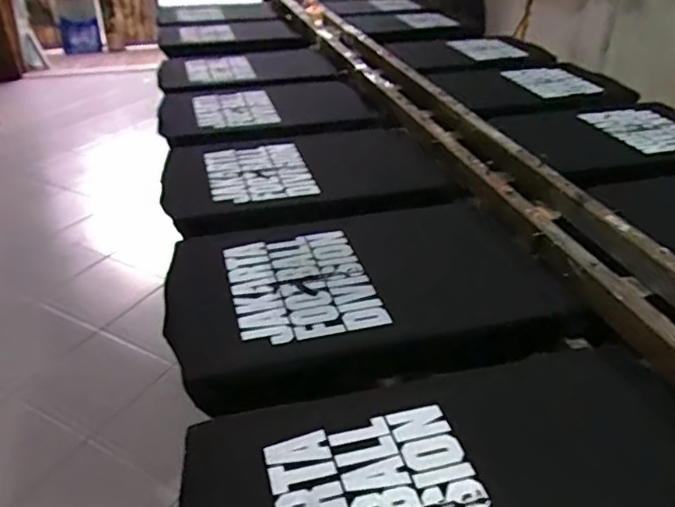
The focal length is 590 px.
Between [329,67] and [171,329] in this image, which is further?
[329,67]

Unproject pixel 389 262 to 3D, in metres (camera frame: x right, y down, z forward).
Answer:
(0.096, 0.017, 1.099)

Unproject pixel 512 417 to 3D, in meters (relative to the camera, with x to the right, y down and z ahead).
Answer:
(0.239, 0.224, 0.804)

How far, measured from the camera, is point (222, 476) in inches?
27.67

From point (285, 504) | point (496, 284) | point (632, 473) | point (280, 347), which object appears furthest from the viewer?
point (496, 284)

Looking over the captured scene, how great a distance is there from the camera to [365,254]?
3.681 feet

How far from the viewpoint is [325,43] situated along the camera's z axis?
94.33 inches

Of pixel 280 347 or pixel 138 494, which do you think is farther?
pixel 138 494

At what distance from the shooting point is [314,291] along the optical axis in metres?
1.019

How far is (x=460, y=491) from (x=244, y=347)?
389 millimetres

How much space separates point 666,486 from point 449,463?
10.90 inches

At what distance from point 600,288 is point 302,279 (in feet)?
1.682

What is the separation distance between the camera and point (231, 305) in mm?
997

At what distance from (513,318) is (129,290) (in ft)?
6.479

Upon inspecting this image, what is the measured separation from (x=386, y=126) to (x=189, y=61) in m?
1.165

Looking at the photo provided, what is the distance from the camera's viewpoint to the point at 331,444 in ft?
2.446

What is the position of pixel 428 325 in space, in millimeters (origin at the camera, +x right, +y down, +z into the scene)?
(143, 113, 927)

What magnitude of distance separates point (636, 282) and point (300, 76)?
1523mm

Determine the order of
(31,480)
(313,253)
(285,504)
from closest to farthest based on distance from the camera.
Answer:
(285,504) < (313,253) < (31,480)

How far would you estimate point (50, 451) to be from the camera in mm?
1933

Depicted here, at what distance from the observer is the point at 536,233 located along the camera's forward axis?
113.7 cm

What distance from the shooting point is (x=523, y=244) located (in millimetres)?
1108

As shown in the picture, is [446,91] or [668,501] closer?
[668,501]
